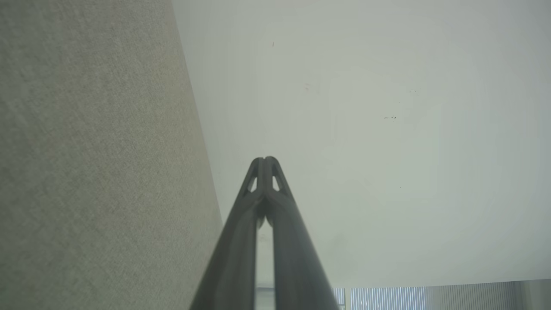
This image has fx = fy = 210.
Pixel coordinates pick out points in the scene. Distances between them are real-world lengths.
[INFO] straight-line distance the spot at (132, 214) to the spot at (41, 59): 0.143m.
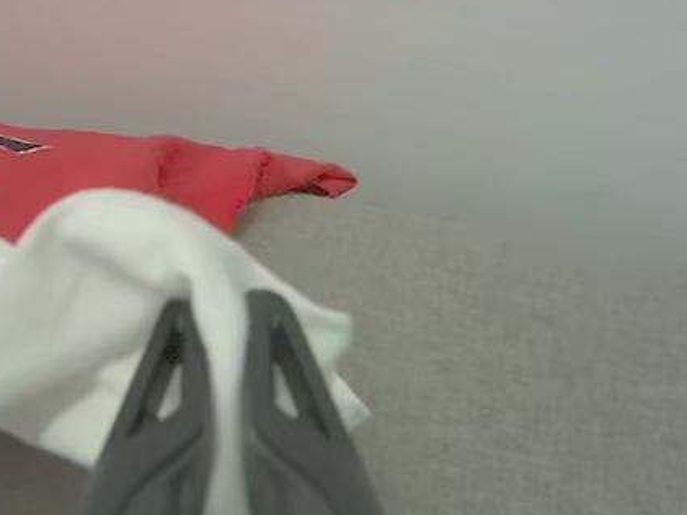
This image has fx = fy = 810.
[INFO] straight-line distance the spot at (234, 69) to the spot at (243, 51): 0.013m.
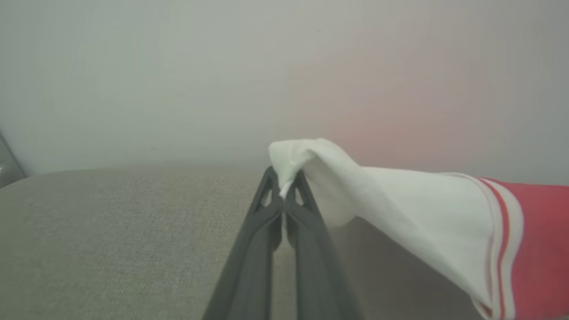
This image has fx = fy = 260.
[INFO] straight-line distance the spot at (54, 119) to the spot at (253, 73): 0.376m.
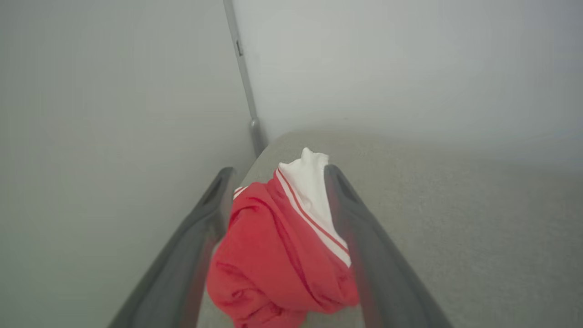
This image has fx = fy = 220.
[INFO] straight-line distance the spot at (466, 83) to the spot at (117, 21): 0.602m.
